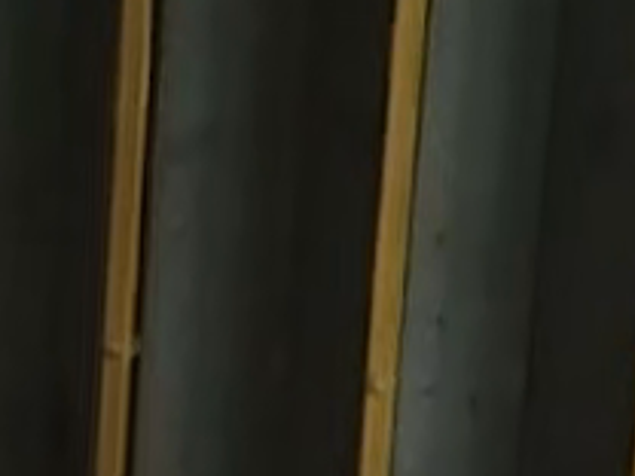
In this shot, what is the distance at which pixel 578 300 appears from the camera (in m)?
1.197

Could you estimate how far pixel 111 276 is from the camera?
1.106 meters

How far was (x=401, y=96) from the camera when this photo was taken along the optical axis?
1.022 m

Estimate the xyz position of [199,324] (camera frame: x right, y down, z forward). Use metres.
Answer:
(-0.070, 0.052, 1.122)

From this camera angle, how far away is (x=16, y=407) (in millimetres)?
1141

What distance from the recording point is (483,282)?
116.8 cm

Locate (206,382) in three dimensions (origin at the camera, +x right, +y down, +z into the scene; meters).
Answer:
(-0.067, 0.088, 1.136)

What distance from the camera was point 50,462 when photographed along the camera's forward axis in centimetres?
116.3

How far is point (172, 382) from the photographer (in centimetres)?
113.9

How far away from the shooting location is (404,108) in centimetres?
103.5

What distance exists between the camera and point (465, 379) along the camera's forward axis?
119.0cm
